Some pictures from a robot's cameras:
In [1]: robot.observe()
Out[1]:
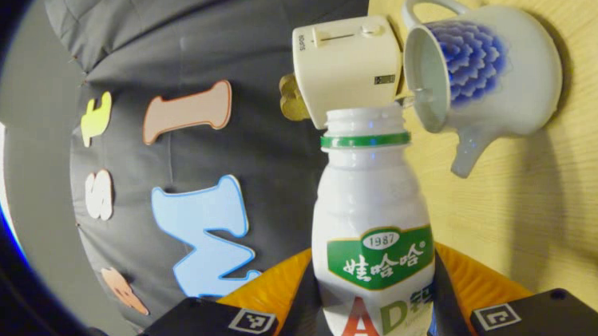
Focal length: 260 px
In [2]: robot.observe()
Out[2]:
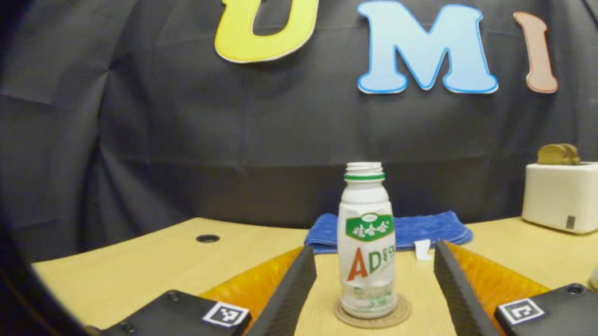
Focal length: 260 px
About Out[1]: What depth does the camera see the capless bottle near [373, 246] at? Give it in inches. 3.8 inches
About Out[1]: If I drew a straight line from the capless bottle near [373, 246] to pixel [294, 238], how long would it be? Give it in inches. 18.9 inches
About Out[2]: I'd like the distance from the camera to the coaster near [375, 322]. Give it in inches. 10.1 inches
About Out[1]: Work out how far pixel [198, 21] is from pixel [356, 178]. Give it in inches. 32.5 inches
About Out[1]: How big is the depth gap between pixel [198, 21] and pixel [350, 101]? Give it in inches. 10.4 inches
